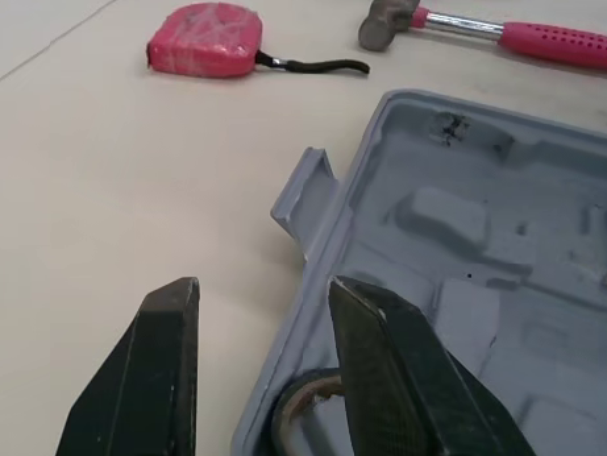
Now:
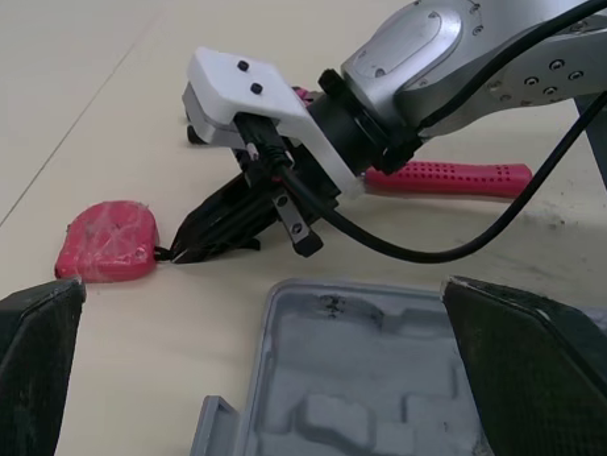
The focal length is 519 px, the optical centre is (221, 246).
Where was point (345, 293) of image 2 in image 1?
[471, 114]
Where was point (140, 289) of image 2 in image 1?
[233, 87]
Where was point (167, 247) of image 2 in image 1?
[270, 56]
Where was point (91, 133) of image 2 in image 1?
out of view
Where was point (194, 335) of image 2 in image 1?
[287, 132]
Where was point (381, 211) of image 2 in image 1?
[513, 71]
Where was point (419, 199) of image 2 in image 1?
[559, 69]
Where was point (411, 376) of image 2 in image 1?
[534, 205]
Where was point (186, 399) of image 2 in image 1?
[269, 182]
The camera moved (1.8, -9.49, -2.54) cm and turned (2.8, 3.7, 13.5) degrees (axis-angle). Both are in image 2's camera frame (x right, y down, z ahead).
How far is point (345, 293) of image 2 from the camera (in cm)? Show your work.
Match in image 1: (471, 114)
Lens distortion: small
Without the rotation = (471, 114) rotated by (-2.8, -3.7, -13.5) degrees = (395, 95)
Parallax in y = 95 - 293 = -198 px
Pixels from centre = 95 - 246 = -151 px
Depth = (focal length · move down - pixels from centre · move ahead) / parallax = (519 · (-9.49) - (-151) · (-2.54)) / (-198) = (-4925.31 - 383.54) / (-198) = -5308.85 / (-198) = 26.8 cm
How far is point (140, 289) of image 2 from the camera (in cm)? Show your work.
Match in image 1: (233, 87)
Lens distortion: small
Without the rotation = (233, 87) rotated by (-2.8, -3.7, -13.5) degrees = (166, 119)
Parallax in y = 119 - 289 = -170 px
Pixels from centre = 119 - 246 = -127 px
Depth = (focal length · move down - pixels from centre · move ahead) / parallax = (519 · (-9.49) - (-127) · (-2.54)) / (-170) = (-4925.31 - 322.58) / (-170) = -5247.89 / (-170) = 30.9 cm
